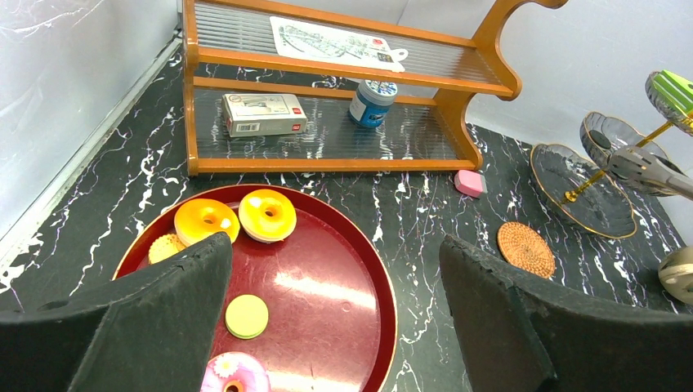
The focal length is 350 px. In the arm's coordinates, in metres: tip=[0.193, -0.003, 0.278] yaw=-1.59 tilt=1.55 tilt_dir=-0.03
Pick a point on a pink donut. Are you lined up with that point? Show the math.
Pink donut: at (237, 371)
Where the gripper would land if lowered vertically: (255, 368)
Gap right in the image ≈ -0.016 m
Gap up in the image ≈ -0.004 m
Image right, in the arm's axes = (cos(yaw), sin(yaw)) = (cos(-1.59), sin(-1.59)) = (-0.019, -1.000)
Image up, in the arm's axes = (-sin(yaw), cos(yaw)) = (1.000, -0.019)
Move = gap right × image right + gap up × image up = -0.016 × (-0.019, -1.000) + (-0.004) × (1.000, -0.019) = (-0.004, 0.016) m
Target = tip + move = (0.193, -0.003) + (-0.004, 0.016) = (0.189, 0.013) m
Length of the move = √((-0.004)² + 0.016²) = 0.016 m
Lined up (within 0.02 m)? 0.016 < 0.02, so yes
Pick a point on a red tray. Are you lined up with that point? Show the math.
Red tray: at (324, 347)
Where the gripper would land if lowered vertically: (255, 368)
Gap right in the image ≈ 0.073 m
Gap up in the image ≈ 0.033 m
Image right, in the arm's axes = (cos(yaw), sin(yaw)) = (cos(-1.59), sin(-1.59)) = (-0.019, -1.000)
Image up, in the arm's axes = (-sin(yaw), cos(yaw)) = (1.000, -0.019)
Move = gap right × image right + gap up × image up = 0.073 × (-0.019, -1.000) + 0.033 × (1.000, -0.019) = (0.032, -0.074) m
Target = tip + move = (0.193, -0.003) + (0.032, -0.074) = (0.225, -0.077) m
Length of the move = √(0.032² + (-0.074)²) = 0.081 m
Lined up (within 0.02 m)? 0.081 ≥ 0.02, so no
